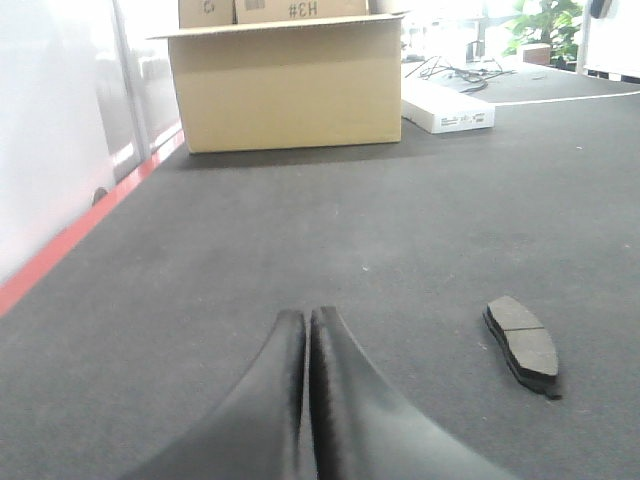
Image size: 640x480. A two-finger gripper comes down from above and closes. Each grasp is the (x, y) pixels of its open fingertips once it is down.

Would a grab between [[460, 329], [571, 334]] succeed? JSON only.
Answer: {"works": true}

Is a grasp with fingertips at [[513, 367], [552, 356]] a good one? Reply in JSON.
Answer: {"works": false, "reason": "too_narrow"}

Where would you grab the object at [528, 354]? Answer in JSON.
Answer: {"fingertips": [[484, 343], [558, 340]]}

